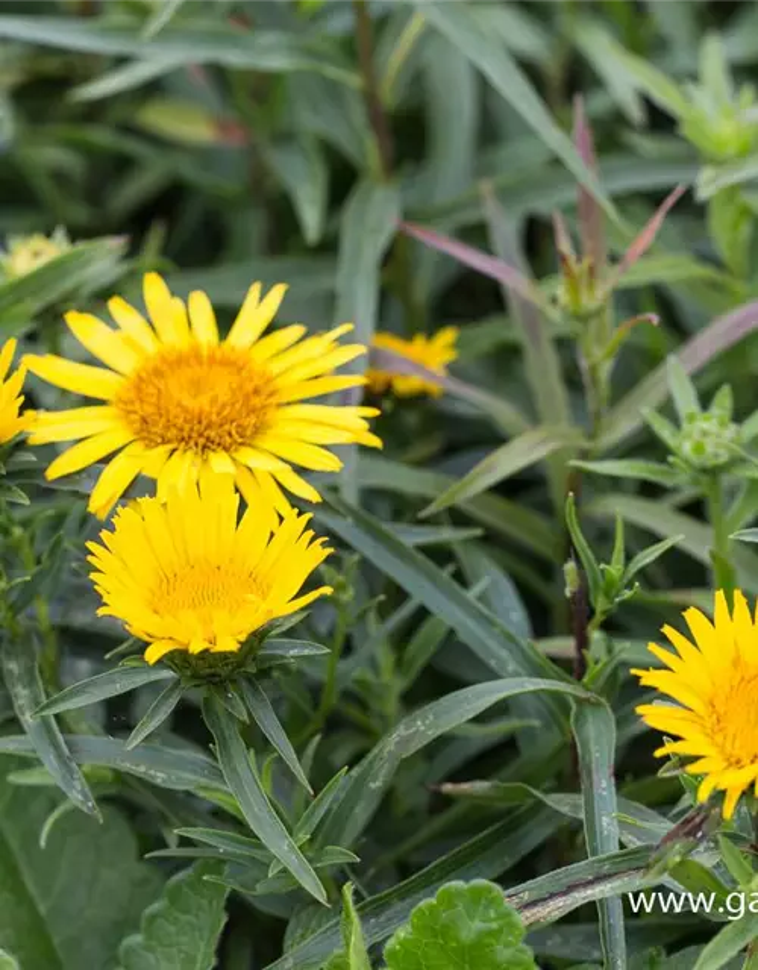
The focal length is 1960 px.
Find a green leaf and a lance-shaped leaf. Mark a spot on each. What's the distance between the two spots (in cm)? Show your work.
Green leaf: at (532, 346), depth ≈ 28.2 cm
Lance-shaped leaf: at (256, 796), depth ≈ 20.3 cm
Offset across the image ≈ 6.3 cm
Depth offset = 28.2 - 20.3 = 7.9 cm
Total distance = √(offset across the image² + depth offset²) = √(6.3² + 7.9²) = 10.1 cm
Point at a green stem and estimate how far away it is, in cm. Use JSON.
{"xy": [719, 537], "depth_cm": 24.5}
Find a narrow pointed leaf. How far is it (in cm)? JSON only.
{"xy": [417, 738], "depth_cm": 21.8}
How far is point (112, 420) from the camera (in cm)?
23.0
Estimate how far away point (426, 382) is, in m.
0.274
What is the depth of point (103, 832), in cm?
24.3
